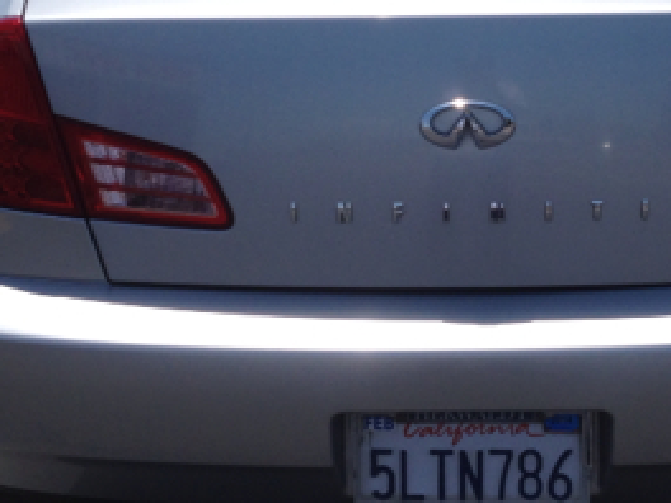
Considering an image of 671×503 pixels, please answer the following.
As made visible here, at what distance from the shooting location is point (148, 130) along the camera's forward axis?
2.42m

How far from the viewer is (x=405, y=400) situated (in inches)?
93.2

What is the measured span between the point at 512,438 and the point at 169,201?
615mm

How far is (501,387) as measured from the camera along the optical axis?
2.35m

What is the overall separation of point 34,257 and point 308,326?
0.44m

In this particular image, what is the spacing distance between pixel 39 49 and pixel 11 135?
0.14 meters

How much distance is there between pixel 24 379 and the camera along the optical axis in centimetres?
247

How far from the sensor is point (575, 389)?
92.2 inches

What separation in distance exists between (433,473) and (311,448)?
0.19 meters

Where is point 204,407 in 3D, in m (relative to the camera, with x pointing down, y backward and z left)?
(0.23, -2.40, 0.19)

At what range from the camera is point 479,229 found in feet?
7.77

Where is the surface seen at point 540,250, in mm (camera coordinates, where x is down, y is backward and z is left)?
(-2, -2369, -298)

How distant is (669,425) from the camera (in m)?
2.35

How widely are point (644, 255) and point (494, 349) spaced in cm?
26

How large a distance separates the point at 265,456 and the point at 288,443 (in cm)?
4

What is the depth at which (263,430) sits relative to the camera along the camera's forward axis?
2.40 meters

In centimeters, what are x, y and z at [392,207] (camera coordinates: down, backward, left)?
(-6, -237, -8)

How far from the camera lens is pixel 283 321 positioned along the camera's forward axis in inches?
94.4
